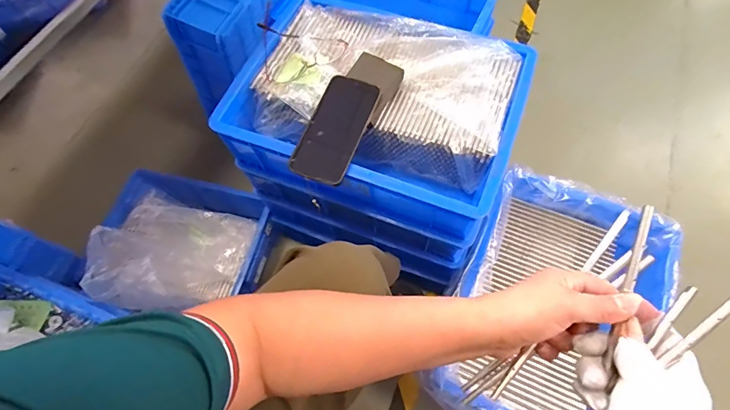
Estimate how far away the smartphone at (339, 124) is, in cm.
54.0
